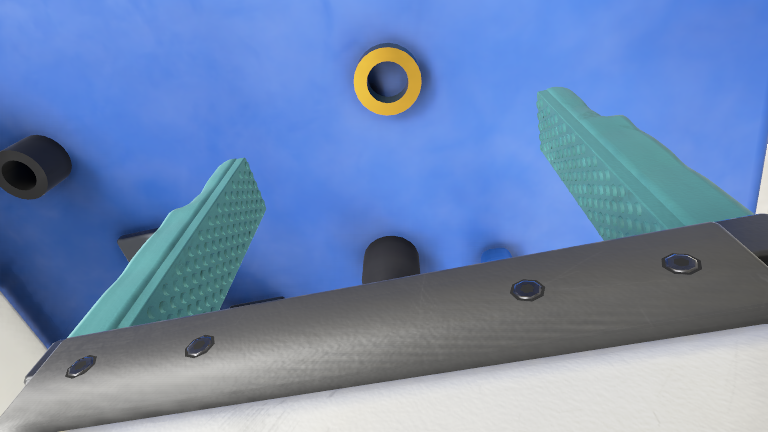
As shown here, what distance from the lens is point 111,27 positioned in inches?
11.63

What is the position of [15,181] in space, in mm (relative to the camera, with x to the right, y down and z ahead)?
(-250, -23, 324)

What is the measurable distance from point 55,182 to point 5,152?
33mm

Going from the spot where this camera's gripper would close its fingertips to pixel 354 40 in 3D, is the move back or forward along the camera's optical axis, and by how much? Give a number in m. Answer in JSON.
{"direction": "forward", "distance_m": 0.113}

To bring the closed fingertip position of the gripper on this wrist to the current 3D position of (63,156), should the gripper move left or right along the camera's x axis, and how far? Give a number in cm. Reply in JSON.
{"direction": "left", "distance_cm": 22.6}

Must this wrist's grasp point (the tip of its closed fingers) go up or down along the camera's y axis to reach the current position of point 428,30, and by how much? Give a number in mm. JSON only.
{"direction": "up", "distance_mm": 90}

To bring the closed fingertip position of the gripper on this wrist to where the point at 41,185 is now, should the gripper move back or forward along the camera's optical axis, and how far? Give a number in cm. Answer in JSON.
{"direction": "forward", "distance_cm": 13.6}

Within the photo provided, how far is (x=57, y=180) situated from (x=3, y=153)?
0.110ft

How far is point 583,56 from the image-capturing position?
0.300 m

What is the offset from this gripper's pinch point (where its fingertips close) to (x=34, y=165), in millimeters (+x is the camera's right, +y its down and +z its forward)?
(-231, -9, 128)

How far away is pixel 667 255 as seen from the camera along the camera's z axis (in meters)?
0.067

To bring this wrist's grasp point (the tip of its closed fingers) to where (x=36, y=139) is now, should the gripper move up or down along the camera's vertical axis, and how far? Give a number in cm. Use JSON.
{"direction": "up", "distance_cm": 2.8}

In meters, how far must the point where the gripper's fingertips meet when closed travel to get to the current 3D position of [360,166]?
0.158

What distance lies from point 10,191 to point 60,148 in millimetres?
42

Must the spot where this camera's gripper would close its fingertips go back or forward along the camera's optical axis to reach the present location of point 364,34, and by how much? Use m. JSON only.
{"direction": "forward", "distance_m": 0.111}

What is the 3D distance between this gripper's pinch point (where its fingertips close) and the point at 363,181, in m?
0.163

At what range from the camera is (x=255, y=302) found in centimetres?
40.0

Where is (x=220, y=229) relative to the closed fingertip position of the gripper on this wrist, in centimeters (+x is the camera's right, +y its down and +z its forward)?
(-5.6, 2.8, -3.1)

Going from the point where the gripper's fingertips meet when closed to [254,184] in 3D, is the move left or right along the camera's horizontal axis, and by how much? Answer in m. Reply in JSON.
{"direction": "left", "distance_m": 0.054}

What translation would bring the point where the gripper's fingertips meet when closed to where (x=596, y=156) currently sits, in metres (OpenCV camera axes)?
(0.050, 0.009, -0.063)
